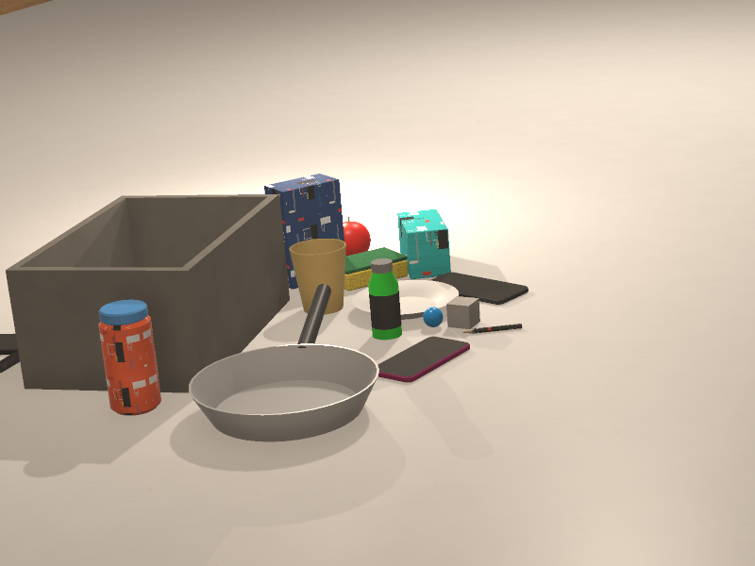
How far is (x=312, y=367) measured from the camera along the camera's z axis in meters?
1.961

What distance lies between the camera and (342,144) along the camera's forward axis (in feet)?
10.978

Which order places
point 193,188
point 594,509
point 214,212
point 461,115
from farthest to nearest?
point 461,115 → point 193,188 → point 214,212 → point 594,509

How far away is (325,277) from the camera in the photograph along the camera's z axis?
2198 mm

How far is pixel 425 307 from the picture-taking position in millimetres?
2203

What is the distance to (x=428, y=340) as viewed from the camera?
2058mm

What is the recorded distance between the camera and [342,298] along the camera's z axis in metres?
2.234

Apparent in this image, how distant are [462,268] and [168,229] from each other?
474mm

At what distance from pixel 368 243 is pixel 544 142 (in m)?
0.862

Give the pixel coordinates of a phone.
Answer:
(482,288)

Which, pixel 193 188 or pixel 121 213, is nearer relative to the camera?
pixel 121 213

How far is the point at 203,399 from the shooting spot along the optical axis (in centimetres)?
187.0

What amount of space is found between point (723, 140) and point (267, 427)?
5.429 ft

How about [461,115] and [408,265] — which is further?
[461,115]

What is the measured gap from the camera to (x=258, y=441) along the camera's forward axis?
178.8 cm

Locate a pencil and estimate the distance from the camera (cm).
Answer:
(494, 328), 209.1 cm

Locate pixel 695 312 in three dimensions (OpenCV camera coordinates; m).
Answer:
(0.451, 0.042, 2.105)

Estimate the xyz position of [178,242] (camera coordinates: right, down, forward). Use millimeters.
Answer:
(-309, -62, 2304)

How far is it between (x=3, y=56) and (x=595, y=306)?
3478 millimetres
